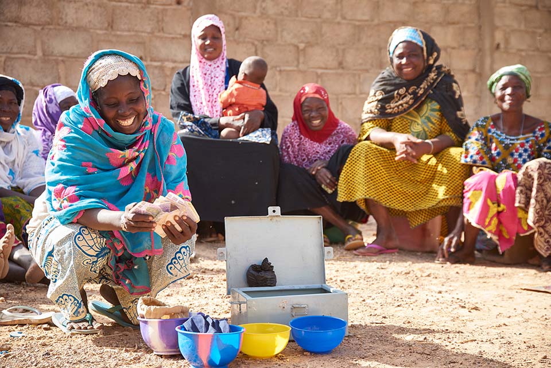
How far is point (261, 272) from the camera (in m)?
3.422
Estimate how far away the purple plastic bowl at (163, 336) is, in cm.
293.2
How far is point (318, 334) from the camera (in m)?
2.986
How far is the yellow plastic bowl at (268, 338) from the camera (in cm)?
286.3
